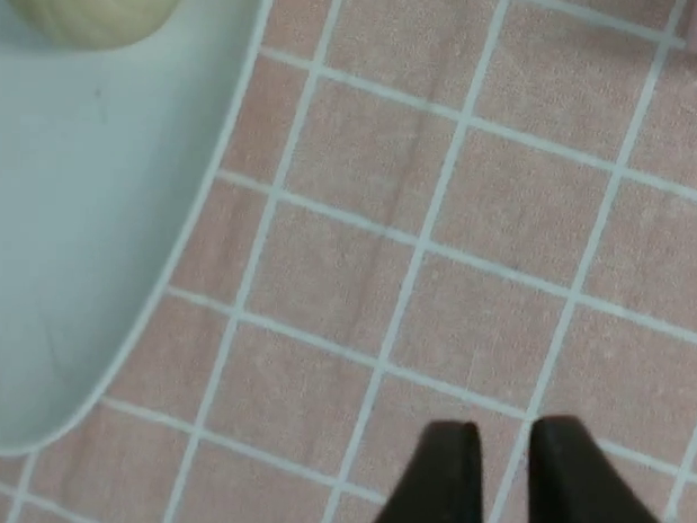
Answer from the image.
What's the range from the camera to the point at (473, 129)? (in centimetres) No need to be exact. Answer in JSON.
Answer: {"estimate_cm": 30}
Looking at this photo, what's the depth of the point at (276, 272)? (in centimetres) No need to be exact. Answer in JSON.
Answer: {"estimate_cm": 32}
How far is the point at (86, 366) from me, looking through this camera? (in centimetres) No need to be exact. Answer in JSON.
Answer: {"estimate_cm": 32}
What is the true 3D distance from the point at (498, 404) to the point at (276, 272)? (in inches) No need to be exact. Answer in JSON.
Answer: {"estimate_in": 3}
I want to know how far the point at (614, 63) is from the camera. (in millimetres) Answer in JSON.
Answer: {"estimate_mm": 292}
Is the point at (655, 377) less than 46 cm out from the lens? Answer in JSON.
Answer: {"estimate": true}
